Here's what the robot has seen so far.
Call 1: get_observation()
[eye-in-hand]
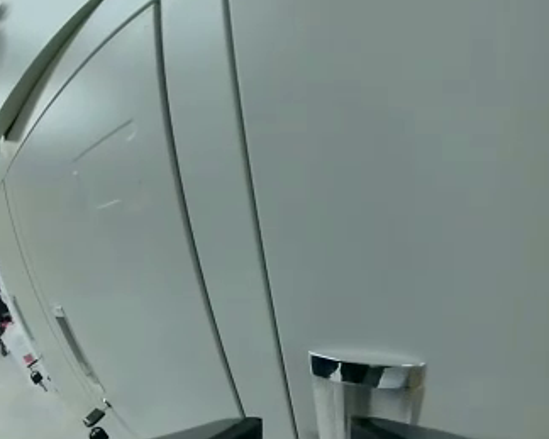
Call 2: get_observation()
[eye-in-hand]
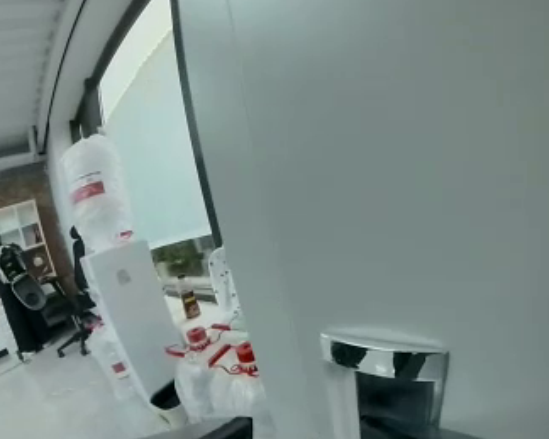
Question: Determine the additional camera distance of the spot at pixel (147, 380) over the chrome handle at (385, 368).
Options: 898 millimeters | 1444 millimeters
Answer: 898 millimeters

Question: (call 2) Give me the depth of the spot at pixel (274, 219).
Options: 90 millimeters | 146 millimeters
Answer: 90 millimeters

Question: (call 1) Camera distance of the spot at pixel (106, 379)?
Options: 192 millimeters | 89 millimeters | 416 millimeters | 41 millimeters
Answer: 192 millimeters

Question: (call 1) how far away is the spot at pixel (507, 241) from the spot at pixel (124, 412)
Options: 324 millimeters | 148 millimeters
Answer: 324 millimeters

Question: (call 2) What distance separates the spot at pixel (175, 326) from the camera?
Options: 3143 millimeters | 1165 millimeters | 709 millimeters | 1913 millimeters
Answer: 1165 millimeters

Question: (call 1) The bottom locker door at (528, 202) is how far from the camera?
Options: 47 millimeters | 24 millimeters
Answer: 47 millimeters

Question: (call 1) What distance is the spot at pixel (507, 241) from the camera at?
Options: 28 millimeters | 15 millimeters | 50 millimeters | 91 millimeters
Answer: 50 millimeters

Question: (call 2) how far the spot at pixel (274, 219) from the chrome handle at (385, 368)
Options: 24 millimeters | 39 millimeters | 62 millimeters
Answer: 62 millimeters

